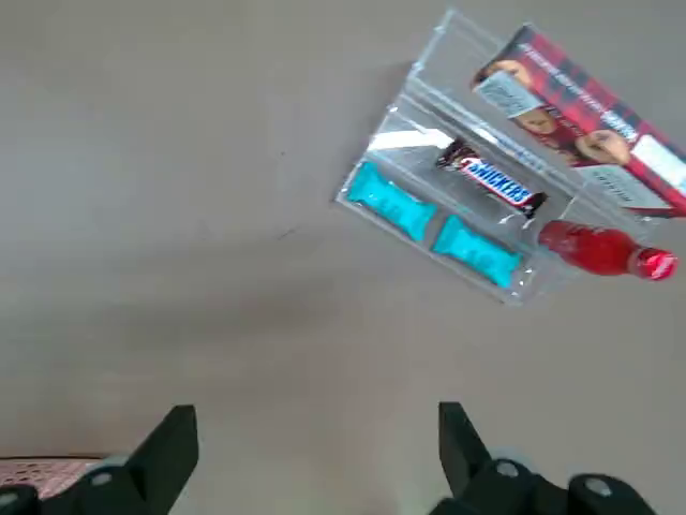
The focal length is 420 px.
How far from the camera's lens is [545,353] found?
0.653 m

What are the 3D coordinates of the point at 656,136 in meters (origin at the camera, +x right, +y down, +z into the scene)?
(0.287, -0.113, 0.378)

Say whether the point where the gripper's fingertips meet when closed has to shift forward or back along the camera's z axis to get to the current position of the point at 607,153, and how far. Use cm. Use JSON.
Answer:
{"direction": "forward", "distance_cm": 22.8}

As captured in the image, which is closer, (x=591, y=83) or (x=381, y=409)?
(x=591, y=83)

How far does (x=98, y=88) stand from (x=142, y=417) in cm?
49.8

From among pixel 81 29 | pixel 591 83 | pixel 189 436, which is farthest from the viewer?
pixel 81 29

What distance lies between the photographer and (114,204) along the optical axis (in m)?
0.599

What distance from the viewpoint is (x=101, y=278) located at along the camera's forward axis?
0.617 meters

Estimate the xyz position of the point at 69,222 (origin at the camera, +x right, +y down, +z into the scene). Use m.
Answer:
(-0.402, -0.054, 0.602)

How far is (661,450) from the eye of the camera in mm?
687

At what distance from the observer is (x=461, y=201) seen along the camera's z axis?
599 millimetres

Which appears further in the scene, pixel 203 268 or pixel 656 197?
pixel 203 268

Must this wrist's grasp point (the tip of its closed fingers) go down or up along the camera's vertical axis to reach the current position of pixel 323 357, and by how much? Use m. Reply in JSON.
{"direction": "down", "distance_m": 0.099}

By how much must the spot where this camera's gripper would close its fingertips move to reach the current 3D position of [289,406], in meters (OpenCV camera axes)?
(-0.078, 0.179, 0.505)

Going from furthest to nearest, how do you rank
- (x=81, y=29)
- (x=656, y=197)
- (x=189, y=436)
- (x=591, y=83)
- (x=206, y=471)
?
(x=206, y=471)
(x=81, y=29)
(x=656, y=197)
(x=591, y=83)
(x=189, y=436)

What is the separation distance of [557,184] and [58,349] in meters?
0.760

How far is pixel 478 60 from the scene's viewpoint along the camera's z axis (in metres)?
0.573

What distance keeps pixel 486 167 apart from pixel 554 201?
0.106 metres

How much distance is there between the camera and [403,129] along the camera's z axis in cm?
58.3

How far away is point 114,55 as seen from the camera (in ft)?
1.849

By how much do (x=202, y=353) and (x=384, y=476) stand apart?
1.189 ft

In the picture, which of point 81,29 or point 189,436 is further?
point 81,29

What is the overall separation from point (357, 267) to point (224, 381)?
276 millimetres

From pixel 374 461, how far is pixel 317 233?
38.9 centimetres

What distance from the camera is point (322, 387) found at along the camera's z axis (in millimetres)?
657

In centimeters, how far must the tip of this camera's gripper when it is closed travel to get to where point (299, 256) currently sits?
47.0

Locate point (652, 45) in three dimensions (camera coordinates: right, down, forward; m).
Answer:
(0.429, -0.298, 0.576)
